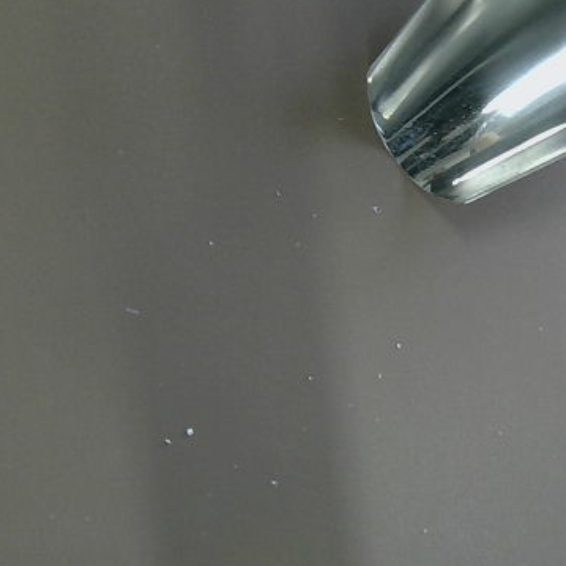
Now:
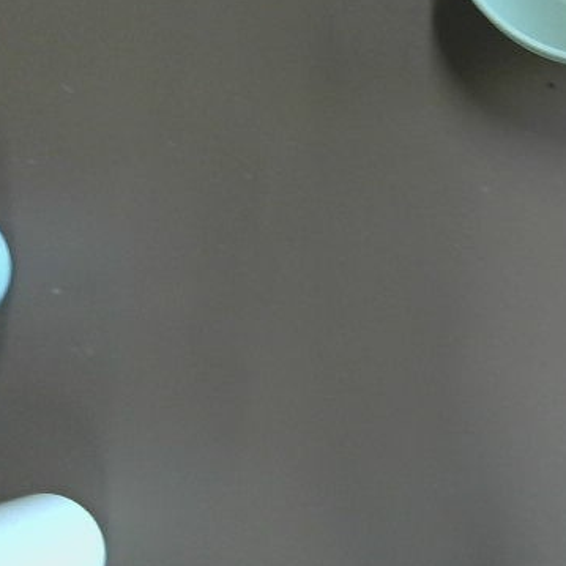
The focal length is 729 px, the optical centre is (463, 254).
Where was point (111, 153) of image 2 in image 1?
out of view
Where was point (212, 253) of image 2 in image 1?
out of view
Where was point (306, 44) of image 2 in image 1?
out of view
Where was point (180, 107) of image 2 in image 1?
out of view
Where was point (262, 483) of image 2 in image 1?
out of view
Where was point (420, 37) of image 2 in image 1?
out of view
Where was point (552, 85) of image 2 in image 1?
out of view
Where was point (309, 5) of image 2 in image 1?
out of view
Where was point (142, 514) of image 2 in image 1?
out of view
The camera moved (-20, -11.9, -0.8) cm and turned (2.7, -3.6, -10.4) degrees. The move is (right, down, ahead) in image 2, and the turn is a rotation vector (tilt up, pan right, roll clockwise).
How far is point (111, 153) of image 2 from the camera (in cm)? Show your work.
Match in image 1: out of view, so can't triangulate
Depth ≈ 35.3 cm
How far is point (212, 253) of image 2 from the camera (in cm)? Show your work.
Match in image 1: out of view, so can't triangulate
Depth ≈ 35.1 cm
